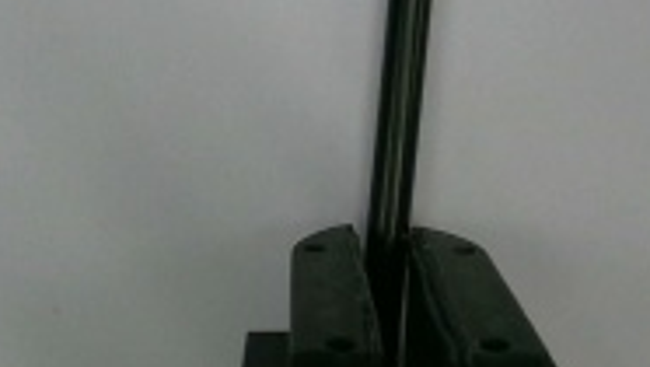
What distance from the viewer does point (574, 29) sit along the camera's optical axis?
0.107m

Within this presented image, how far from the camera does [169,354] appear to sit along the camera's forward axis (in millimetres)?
109

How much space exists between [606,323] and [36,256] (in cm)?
8.3

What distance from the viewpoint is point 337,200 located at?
108mm

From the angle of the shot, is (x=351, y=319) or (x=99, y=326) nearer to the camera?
(x=351, y=319)

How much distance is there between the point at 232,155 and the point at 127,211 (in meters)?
0.017

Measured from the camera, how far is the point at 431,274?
0.083 metres

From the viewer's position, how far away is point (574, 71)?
0.108 m

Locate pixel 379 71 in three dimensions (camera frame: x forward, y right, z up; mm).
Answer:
(108, 8, 15)

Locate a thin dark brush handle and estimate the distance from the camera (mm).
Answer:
(410, 36), 106 mm

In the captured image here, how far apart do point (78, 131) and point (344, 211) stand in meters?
0.039

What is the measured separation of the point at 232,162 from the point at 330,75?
1.8cm

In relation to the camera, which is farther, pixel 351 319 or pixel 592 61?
pixel 592 61

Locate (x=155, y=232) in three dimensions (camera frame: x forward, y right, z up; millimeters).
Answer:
(108, -24, -7)

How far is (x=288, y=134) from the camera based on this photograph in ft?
0.354

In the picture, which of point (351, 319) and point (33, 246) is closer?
point (351, 319)

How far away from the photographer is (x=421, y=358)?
3.25 inches

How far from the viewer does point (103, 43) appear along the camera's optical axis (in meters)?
0.107
